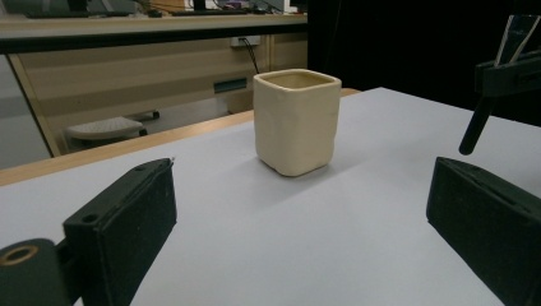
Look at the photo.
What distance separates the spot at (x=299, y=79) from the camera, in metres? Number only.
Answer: 0.350
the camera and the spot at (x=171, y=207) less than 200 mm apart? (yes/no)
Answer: yes
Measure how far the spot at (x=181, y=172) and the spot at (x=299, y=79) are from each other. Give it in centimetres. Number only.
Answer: 18.6
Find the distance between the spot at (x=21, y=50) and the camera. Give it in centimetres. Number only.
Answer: 78.1
